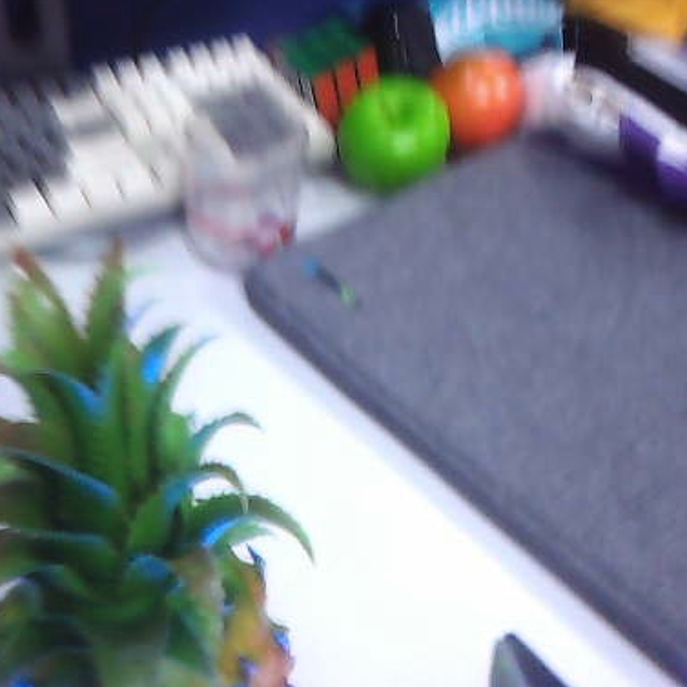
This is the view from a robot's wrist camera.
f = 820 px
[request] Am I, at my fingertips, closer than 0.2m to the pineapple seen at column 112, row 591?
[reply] yes
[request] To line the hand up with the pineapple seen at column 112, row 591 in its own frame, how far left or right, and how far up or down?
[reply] left 0.026m, down 0.078m
